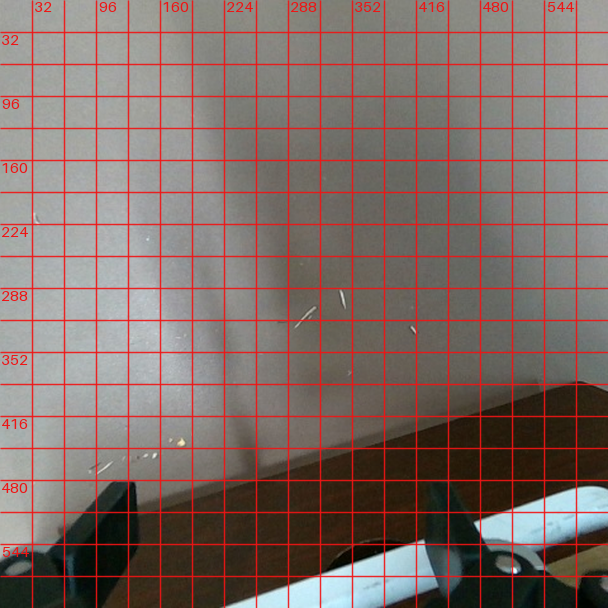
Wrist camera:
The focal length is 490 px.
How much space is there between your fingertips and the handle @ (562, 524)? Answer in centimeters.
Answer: Something like 8.8 centimetres.
